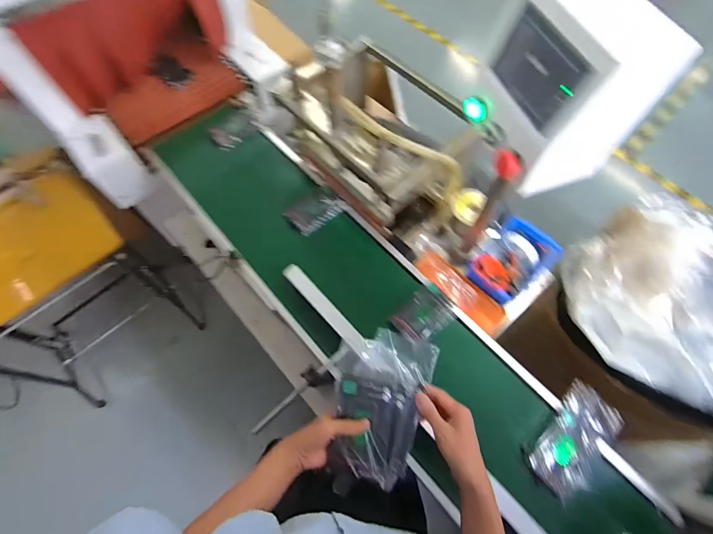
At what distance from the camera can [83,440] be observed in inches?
52.80

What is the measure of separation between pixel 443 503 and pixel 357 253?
51.7cm

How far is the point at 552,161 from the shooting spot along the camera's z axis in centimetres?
83.0

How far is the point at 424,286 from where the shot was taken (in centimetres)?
78.6

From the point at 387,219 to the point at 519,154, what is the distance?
0.34 metres

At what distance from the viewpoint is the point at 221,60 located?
1.07m

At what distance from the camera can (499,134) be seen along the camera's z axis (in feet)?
1.67

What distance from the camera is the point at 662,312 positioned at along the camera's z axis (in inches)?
38.16

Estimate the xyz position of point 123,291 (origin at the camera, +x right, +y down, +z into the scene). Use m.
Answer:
(-0.938, 0.098, 1.451)

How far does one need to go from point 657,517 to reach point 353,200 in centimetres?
83.5

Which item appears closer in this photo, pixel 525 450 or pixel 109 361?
pixel 525 450

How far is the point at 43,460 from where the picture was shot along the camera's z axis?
4.125ft

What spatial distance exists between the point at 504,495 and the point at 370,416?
296mm

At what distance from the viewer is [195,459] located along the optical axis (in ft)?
4.89

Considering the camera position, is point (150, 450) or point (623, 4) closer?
point (623, 4)

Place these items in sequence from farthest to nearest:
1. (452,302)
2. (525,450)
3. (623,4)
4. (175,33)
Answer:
1. (175,33)
2. (452,302)
3. (525,450)
4. (623,4)

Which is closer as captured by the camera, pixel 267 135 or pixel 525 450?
pixel 525 450

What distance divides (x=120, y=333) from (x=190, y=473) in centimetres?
63.6

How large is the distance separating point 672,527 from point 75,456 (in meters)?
1.74

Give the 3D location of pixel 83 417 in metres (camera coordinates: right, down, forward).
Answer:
(-1.028, 0.569, 1.356)

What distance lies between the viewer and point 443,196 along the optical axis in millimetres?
888

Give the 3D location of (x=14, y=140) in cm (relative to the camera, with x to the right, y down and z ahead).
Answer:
(-166.5, -61.4, 175.2)

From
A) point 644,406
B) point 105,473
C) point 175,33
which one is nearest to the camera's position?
point 644,406
